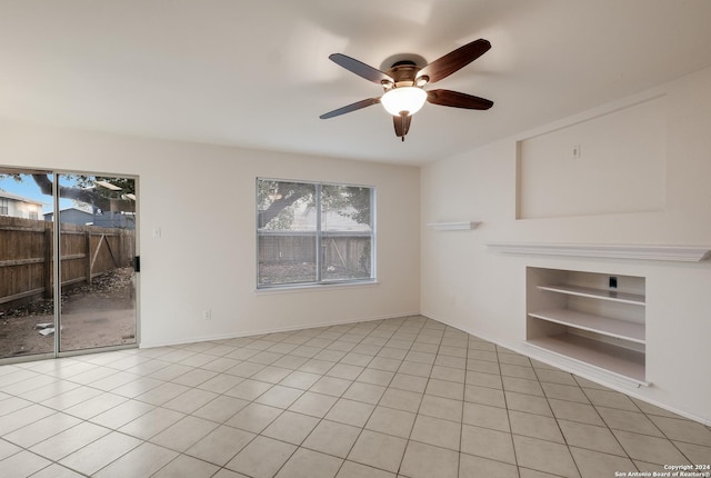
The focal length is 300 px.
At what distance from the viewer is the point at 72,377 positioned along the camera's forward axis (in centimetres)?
289

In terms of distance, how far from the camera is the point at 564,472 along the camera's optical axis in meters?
1.70

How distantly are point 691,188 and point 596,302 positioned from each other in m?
1.53

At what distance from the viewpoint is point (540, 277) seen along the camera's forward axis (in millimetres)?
3523

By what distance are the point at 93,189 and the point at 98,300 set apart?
51.4 inches

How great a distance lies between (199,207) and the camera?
12.6ft

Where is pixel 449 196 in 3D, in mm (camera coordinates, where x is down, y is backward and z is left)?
(-644, -4555, -1413)

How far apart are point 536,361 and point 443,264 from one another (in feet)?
5.92

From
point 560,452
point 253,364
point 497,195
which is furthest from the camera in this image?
point 497,195

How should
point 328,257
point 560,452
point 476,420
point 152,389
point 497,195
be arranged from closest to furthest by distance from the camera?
point 560,452 < point 476,420 < point 152,389 < point 497,195 < point 328,257

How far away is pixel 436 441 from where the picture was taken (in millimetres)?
1971

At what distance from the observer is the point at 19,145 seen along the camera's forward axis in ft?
10.4

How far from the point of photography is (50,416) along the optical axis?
227 centimetres

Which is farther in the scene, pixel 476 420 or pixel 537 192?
pixel 537 192

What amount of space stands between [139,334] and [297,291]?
1933 mm

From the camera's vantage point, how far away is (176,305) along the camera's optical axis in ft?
12.3

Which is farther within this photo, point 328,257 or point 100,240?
point 328,257

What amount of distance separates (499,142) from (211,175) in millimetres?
3648

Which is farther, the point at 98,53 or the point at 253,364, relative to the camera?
the point at 253,364

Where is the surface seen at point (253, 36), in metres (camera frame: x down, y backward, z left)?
(-1.22, -1.82, 0.61)

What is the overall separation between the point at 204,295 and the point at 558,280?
4370 mm

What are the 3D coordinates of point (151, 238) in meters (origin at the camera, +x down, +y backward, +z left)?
(-0.01, -3.64, 2.45)

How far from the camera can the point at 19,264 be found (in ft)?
10.6
